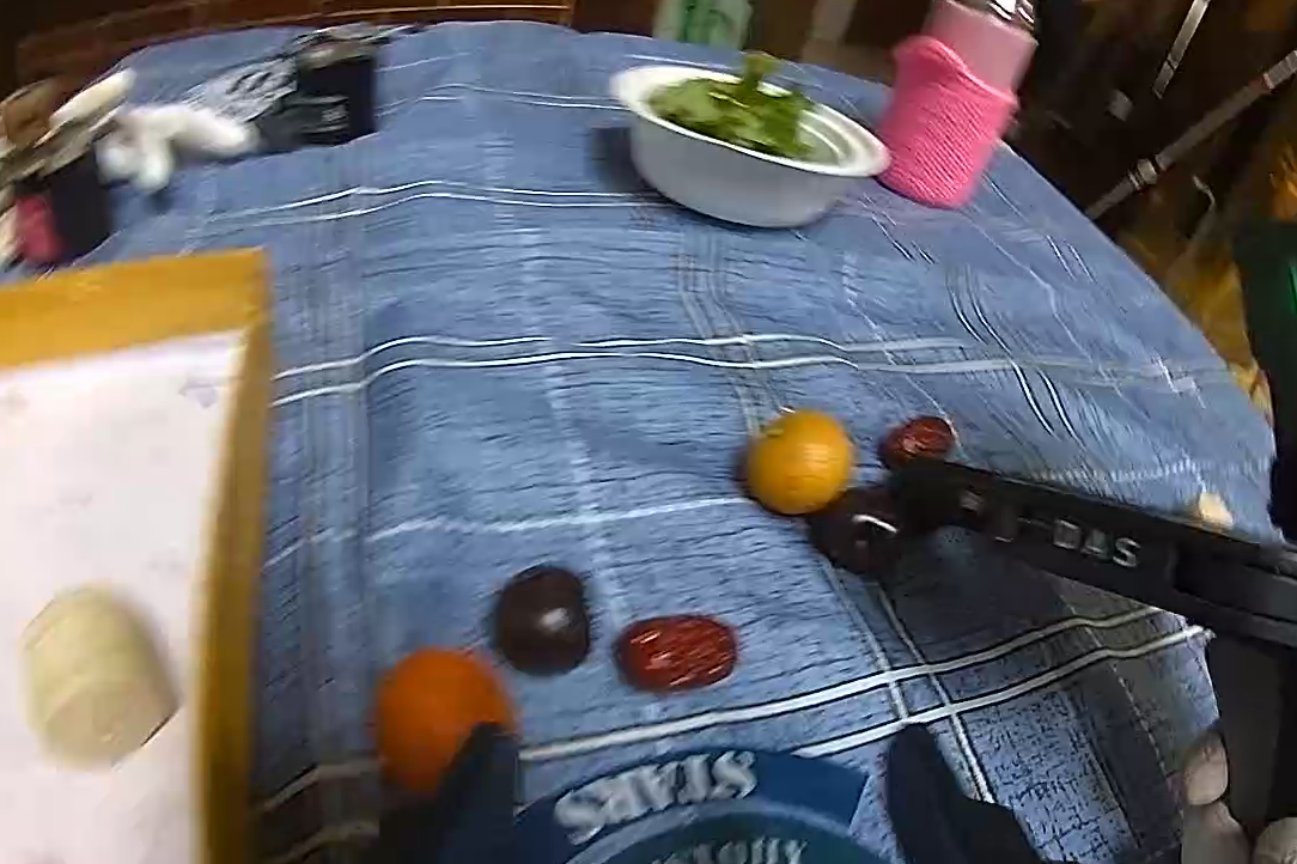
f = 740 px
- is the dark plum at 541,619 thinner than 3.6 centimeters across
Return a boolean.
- True
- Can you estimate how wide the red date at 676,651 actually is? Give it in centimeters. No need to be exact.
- 2 centimeters
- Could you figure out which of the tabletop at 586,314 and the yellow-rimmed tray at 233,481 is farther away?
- The tabletop
